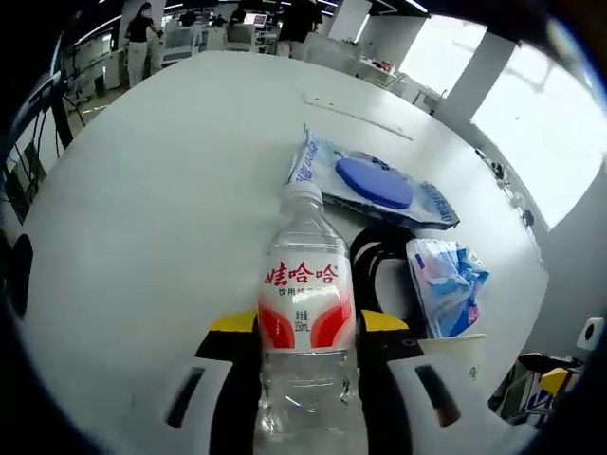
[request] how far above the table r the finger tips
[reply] 1.6 centimetres
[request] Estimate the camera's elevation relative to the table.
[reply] 14.2 centimetres
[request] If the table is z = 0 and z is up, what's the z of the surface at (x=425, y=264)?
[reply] 3.8 centimetres
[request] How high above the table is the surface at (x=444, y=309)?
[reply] 4.1 centimetres
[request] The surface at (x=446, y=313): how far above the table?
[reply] 4.2 centimetres
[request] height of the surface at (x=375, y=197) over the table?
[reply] 1.9 centimetres
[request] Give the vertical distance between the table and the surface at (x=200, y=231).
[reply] 0.0 centimetres
